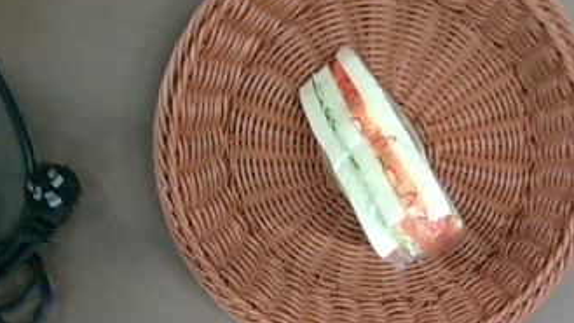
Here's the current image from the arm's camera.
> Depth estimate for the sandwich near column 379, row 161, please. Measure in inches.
15.6 in
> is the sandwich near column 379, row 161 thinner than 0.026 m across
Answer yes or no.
no
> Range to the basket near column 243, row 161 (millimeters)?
481 mm
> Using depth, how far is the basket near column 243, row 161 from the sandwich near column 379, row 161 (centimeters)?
12.9 cm
